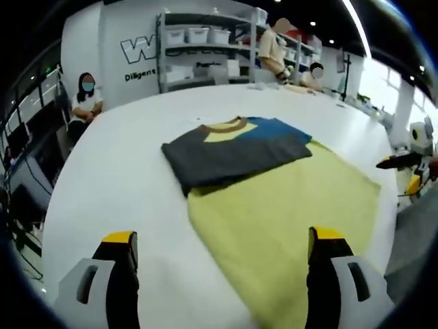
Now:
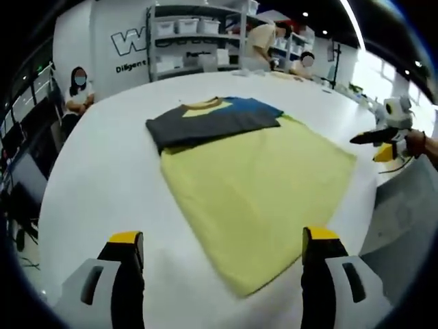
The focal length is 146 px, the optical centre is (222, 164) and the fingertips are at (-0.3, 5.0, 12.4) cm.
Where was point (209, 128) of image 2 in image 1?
[239, 161]
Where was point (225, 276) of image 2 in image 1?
out of view
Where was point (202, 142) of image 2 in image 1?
[235, 181]
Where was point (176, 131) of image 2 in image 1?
[202, 164]
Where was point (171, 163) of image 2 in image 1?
[202, 209]
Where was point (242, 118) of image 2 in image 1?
[273, 148]
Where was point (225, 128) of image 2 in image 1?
[257, 161]
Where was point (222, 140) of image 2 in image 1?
[257, 177]
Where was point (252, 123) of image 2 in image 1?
[285, 153]
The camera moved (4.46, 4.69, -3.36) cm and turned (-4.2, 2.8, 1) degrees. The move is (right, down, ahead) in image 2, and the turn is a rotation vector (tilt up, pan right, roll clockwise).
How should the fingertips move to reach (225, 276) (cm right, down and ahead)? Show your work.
Match in image 1: out of view, so can't triangulate
Depth ≈ 10.9 cm
Right of the camera ≈ 0.3 cm
Down from the camera ≈ 10.8 cm
Offset = (right, down, depth) - fingertips = (0.3, 10.8, 10.9) - (-0.3, 5.0, 12.4) = (0.6, 5.8, -1.5) cm
Is that point where the fingertips would close? no
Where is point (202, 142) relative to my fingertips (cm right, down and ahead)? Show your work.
Match in image 1: (235, 181)
Lens distortion: small
With the camera's turn undone = (235, 181) rotated by (4.2, -2.8, -1) degrees = (228, 170)
Parallax in y = 170 - 142 = 28 px
Pixels from centre = 170 - 164 = 6 px
Depth = (focal length × move down - pixels from centre × move ahead) / parallax = (146 × 4.69 - 6 × (-3.36)) / 28 = (684.74 - (-20.16)) / 28 = 704.9 / 28 = 25.2 cm
Right of the camera = (x - centre x) × depth / focal length = (202 - 222) × 25.2 / 146 = -3.5 cm
Down from the camera = (y - centre y) × depth / focal length = (142 - 164) × 25.2 / 146 = -3.8 cm
Offset = (right, down, depth) - fingertips = (-3.5, -3.8, 25.2) - (-0.3, 5.0, 12.4) = (-3.2, -8.8, 12.8) cm
Is that point where the fingertips would close? no
